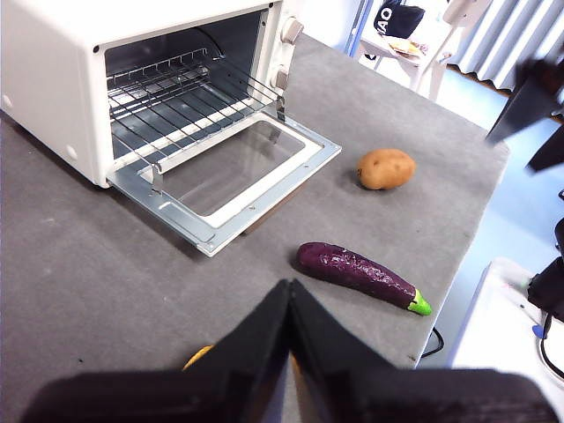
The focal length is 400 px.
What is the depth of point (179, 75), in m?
0.65
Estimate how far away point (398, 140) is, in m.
0.75
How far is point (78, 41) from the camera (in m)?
0.34
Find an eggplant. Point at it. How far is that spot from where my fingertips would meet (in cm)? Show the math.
Where the fingertips would meet: pixel (291, 307), depth ≈ 12.3 cm
Eggplant: pixel (326, 262), depth ≈ 46.1 cm
Ahead = object depth − fingertip depth = 46.1 − 12.3 = 33.8 cm
Right of the fingertips ≈ 4.3 cm
Down from the fingertips ≈ 2.8 cm
Total distance = √(ahead² + right² + down²) = √(33.8² + 4.3² + 2.8²) = 34.2 cm
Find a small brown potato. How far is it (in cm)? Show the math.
Pixel: (384, 167)
Opposite edges: (357, 169), (414, 169)
Span in pixels = 414 − 357 = 57 px
True span ≈ 8.7 cm
Distance = focal length × true span / span in pixels = 400 × 8.7 / 57 = 61.1 cm
